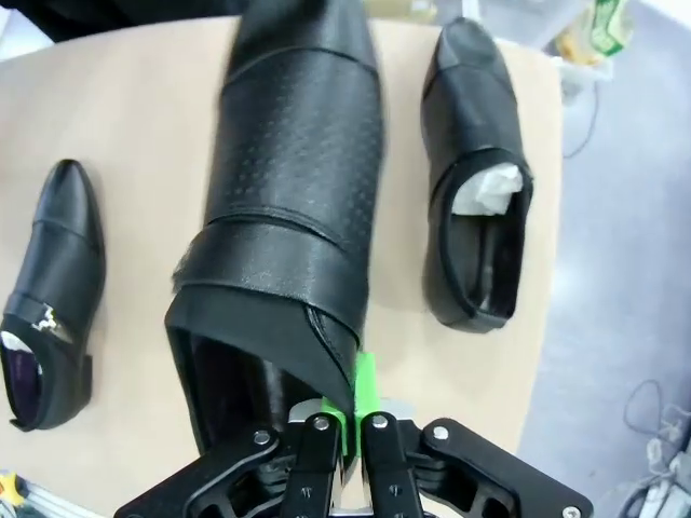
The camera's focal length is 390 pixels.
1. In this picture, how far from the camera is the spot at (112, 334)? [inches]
Approximately 13.9 inches.
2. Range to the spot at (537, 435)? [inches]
About 49.9 inches.
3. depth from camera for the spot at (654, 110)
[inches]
Roughly 46.0 inches.
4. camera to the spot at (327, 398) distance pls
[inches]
Close to 4.4 inches.
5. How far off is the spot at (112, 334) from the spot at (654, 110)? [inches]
Approximately 73.7 inches.
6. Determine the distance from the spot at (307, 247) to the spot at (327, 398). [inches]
Just about 1.8 inches.
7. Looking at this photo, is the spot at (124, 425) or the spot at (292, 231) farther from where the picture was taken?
The spot at (124, 425), it's more distant.
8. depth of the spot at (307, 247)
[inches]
It's roughly 4.5 inches from the lens.
